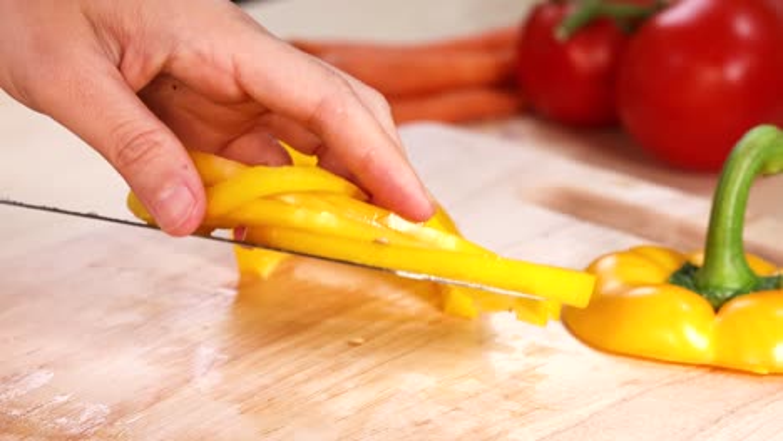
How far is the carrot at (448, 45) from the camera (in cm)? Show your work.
Edges: (304, 50), (518, 37)
Real size ≈ 9.4 cm
Size in the image = √((518 − 304)² + (50 − 37)²) = 214 px
Focal length ≈ 1760 px
Distance from the camera = focal length × real size ÷ size in the image = 1760 × 9.4 ÷ 214 = 77.3 cm
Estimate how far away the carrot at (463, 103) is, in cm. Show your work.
Edges: (393, 116), (519, 98)
Real size ≈ 5.3 cm
Size in the image = √((519 − 393)² + (116 − 98)²) = 127 px
Distance from the camera = focal length × real size ÷ size in the image = 1760 × 5.3 ÷ 127 = 73.4 cm
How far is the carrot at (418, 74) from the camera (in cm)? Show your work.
Edges: (324, 60), (513, 60)
Real size ≈ 8.0 cm
Size in the image = 513 − 324 = 189 px
Distance from the camera = focal length × real size ÷ size in the image = 1760 × 8.0 ÷ 189 = 74.5 cm
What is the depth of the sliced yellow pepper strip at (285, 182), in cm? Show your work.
Edges: (206, 210), (361, 190)
Real size ≈ 4.5 cm
Size in the image = √((361 − 206)² + (210 − 190)²) = 156 px
Distance from the camera = focal length × real size ÷ size in the image = 1760 × 4.5 ÷ 156 = 50.8 cm
